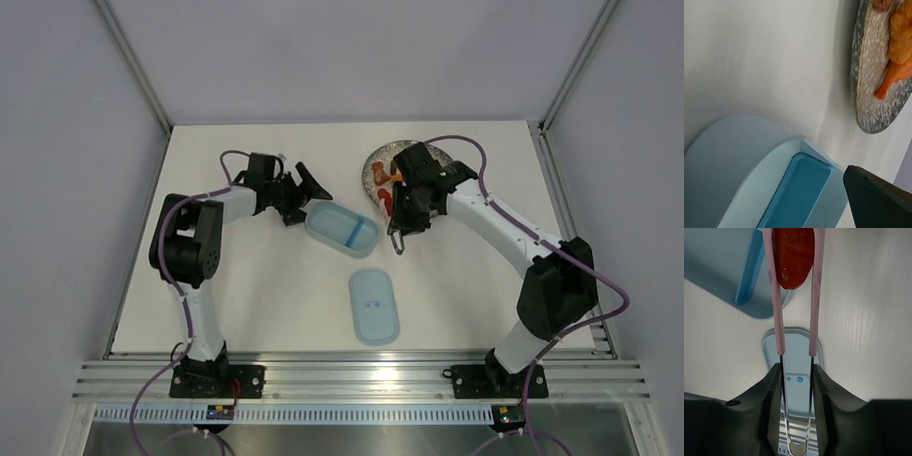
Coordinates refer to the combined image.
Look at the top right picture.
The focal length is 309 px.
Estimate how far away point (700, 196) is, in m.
0.136
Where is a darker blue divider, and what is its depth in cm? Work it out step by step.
Pixel: (790, 213)
Edge pixels: (768, 204), (805, 224)
Size in the image = √((805 - 768)² + (224 - 204)²) = 42 px
Physical size ≈ 3.2 cm
Depth = focal length × physical size / size in the image = 309 × 3.2 / 42 = 23.5 cm
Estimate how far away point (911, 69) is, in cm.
33.5
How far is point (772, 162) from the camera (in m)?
0.222
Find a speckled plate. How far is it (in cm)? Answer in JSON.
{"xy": [878, 59], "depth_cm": 29.9}
